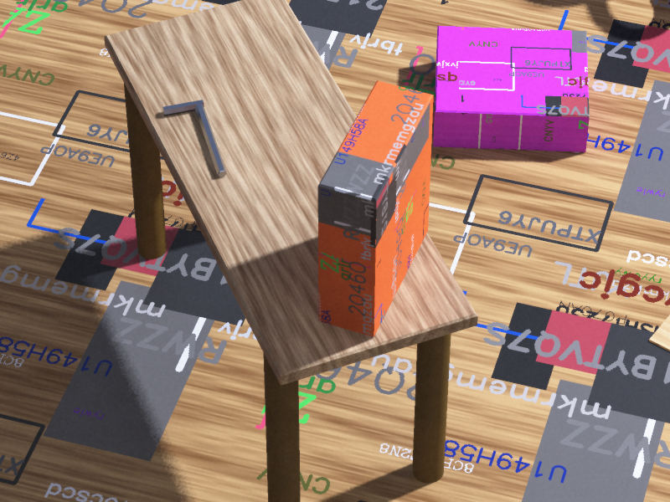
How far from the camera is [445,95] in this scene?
4.228ft

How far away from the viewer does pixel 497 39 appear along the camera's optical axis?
132.0cm

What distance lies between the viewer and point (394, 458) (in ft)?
3.77

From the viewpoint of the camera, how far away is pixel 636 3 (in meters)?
1.38

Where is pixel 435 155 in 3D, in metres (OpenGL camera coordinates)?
(0.054, 0.051, -1.296)

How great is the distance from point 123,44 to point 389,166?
0.23 meters

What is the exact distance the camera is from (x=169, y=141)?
1115mm

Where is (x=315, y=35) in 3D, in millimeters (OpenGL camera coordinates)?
(-11, 121, -1364)

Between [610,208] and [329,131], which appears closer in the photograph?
[329,131]

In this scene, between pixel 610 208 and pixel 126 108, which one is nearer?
pixel 126 108

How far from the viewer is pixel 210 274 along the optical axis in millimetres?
1234

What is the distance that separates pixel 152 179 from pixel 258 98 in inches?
3.69

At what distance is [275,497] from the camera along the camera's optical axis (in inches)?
43.52

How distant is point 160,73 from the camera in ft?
3.77

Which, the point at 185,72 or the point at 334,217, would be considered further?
the point at 185,72

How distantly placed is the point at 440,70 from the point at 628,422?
0.24 meters

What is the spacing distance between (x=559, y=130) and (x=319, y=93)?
0.641 ft
